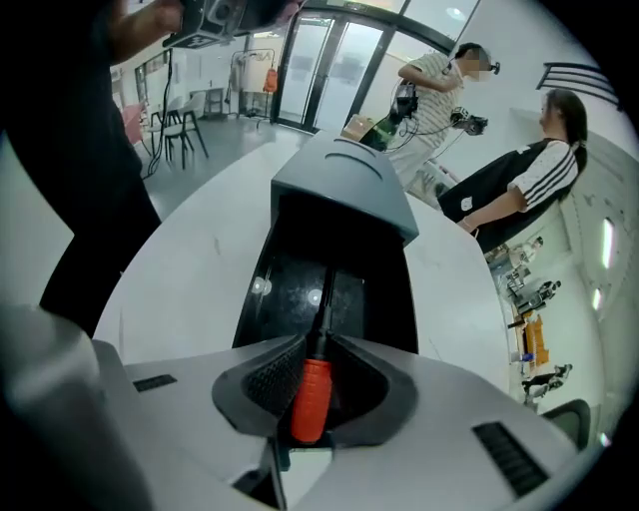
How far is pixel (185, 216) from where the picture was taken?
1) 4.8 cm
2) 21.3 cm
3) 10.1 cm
2
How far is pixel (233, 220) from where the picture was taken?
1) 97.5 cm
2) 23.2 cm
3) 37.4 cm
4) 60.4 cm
2
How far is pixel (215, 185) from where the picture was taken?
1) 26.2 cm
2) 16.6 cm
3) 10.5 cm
1
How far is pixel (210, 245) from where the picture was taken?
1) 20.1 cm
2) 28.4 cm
1
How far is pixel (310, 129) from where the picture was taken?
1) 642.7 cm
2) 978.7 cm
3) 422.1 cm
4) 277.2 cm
4
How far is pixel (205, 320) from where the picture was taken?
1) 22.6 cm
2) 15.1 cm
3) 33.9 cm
2
